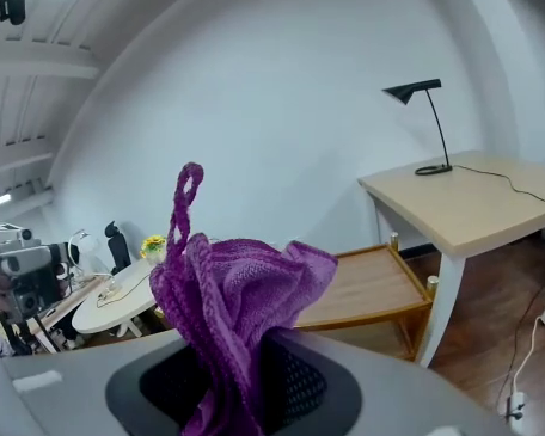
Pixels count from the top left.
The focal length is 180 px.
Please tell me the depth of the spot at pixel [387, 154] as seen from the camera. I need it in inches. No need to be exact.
I'd say 44 in.

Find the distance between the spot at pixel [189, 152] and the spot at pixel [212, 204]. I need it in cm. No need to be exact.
They're about 49 cm apart.

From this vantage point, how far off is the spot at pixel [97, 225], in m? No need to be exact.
Roughly 1.93 m from the viewpoint.

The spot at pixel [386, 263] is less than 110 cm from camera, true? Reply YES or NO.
YES

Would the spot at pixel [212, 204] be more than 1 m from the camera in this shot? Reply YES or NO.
YES

